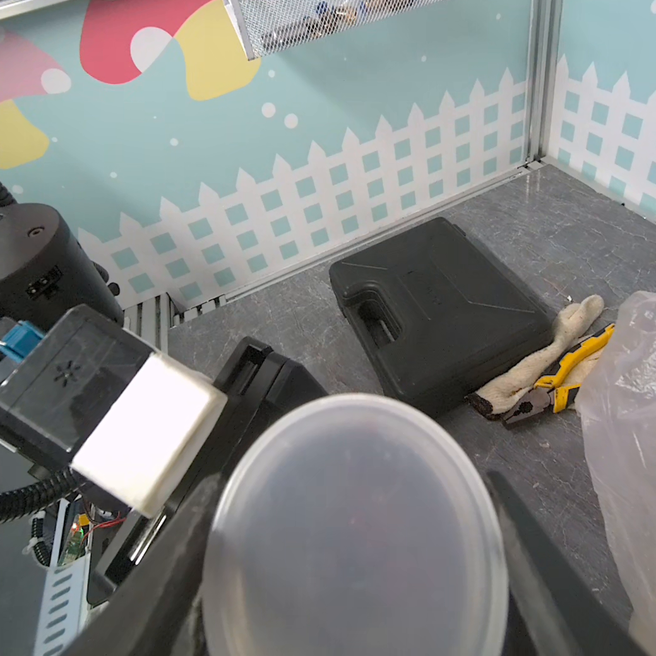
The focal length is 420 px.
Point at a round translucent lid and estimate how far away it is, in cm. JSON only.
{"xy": [356, 561], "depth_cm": 8.0}
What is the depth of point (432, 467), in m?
0.09
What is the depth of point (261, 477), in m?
0.08
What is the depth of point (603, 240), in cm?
61.1
